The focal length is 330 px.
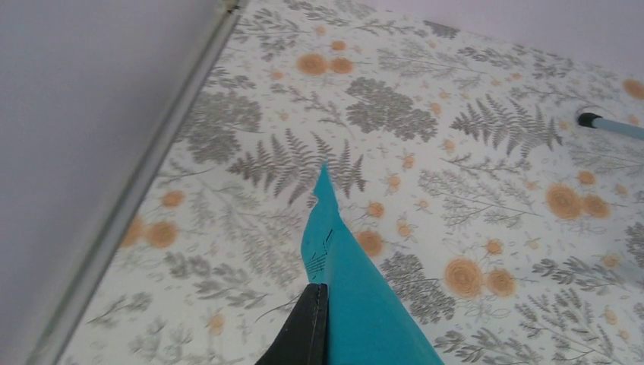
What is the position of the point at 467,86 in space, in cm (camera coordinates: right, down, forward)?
(20.5, -13.5, 46.5)

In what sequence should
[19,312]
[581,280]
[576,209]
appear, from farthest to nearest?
[576,209], [581,280], [19,312]

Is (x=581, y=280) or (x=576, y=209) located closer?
(x=581, y=280)

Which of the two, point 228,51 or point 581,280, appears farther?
point 228,51

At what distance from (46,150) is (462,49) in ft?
1.73

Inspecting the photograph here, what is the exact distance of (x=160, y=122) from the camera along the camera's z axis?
40.0cm

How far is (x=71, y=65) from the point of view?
0.28 m

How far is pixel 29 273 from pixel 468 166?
0.47 meters

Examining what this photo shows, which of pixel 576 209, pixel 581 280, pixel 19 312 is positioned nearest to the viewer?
pixel 19 312

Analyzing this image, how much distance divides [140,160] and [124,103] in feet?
0.21

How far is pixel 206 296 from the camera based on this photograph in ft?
1.03

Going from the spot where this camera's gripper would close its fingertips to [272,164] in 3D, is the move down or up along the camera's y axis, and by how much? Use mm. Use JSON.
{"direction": "up", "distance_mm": 54}

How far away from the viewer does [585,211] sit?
0.40 meters

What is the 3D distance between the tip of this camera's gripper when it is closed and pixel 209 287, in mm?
257

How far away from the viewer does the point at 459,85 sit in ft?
1.52

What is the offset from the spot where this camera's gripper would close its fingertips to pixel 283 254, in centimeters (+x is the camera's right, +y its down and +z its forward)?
(-4.3, 4.0, 24.2)

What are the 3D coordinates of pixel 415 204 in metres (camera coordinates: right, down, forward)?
(0.106, 0.026, 0.377)

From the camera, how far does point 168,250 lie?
327mm

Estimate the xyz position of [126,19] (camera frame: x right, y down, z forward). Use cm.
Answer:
(-20.4, -16.8, 33.8)

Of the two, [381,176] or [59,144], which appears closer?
[59,144]

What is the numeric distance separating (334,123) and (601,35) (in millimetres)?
416

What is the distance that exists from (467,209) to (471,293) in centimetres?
9.4

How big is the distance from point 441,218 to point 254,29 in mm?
362

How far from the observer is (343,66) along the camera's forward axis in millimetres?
456

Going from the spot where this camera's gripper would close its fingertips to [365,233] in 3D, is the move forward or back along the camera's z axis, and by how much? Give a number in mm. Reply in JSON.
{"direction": "forward", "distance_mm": 261}

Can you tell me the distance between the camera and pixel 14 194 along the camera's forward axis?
0.26 m

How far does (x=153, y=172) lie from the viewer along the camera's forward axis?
0.36m
